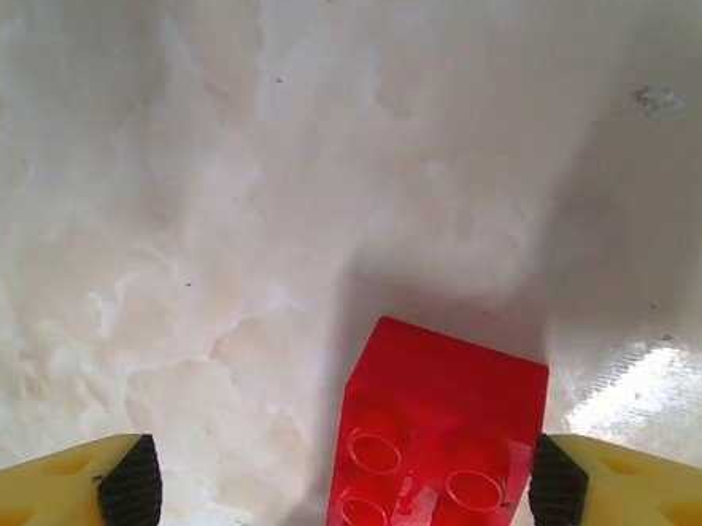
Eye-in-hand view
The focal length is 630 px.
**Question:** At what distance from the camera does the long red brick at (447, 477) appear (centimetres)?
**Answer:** Maybe 9.9 centimetres.

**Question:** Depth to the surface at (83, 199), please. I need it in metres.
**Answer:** The depth is 0.128 metres.

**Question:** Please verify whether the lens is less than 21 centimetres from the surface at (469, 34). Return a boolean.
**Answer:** true

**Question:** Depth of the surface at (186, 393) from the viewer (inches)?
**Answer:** Looks like 5.9 inches.

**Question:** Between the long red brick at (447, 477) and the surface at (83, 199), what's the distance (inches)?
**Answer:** I'd say 3.5 inches.

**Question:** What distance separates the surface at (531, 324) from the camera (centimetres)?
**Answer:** Roughly 10.7 centimetres from the viewpoint.

